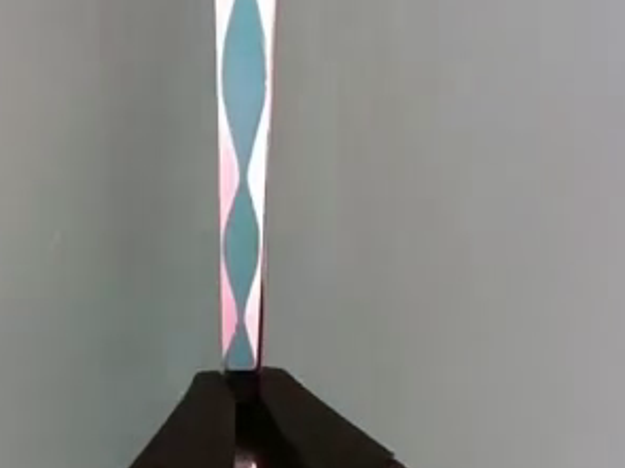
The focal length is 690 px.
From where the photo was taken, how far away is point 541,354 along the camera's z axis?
15.7 centimetres

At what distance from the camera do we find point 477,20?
141 millimetres

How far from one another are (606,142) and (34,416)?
0.415 feet

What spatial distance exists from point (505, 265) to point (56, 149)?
0.093m

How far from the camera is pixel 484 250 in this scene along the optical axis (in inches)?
5.85

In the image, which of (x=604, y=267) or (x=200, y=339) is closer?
(x=200, y=339)

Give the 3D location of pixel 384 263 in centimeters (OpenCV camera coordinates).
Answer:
(1.3, 0.6, 14.1)

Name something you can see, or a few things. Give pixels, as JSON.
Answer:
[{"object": "twisted handle", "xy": [244, 145]}]

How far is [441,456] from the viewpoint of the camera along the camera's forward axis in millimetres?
150

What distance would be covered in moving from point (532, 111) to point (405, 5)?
34 millimetres

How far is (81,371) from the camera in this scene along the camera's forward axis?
0.396 ft

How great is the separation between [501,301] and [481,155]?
0.031 m

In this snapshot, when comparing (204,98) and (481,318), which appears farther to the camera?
(481,318)

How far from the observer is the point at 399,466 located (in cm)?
7.3

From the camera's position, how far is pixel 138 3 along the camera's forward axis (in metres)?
0.119

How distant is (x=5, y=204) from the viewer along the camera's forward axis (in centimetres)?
11.3

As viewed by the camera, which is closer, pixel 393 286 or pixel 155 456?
pixel 155 456

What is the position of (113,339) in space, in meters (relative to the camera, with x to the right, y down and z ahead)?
(-0.037, 0.020, 0.122)
